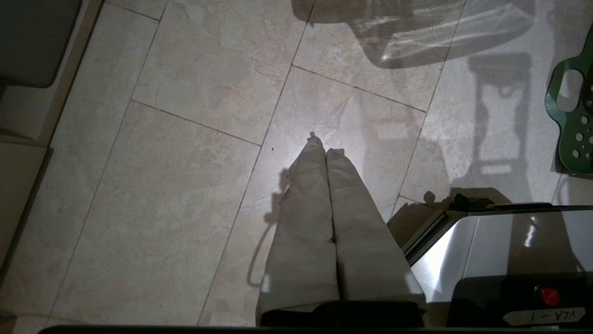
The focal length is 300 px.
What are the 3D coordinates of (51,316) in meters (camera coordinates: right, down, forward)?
(-0.590, 0.355, 0.721)

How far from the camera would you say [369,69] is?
0.71 m

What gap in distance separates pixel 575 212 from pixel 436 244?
21.2cm

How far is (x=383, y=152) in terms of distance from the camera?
70.7 cm

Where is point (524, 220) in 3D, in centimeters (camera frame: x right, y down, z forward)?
(33.9, 7.5, 44.3)

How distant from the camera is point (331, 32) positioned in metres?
0.72

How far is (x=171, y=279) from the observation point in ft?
2.34

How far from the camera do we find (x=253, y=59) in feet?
2.37

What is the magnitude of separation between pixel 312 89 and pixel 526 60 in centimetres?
51.2

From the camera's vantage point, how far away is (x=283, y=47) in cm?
72.0

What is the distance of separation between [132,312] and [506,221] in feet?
2.62

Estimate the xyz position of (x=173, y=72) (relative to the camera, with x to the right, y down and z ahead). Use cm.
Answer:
(-29.5, -23.4, 72.5)

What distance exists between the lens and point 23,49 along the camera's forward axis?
59.9 centimetres

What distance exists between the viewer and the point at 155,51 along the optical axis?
0.73 metres

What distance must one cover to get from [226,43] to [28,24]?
0.38 m

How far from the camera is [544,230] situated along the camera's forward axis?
0.44 metres

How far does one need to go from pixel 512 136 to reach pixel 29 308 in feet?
4.01

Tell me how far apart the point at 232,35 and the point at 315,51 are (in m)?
0.20
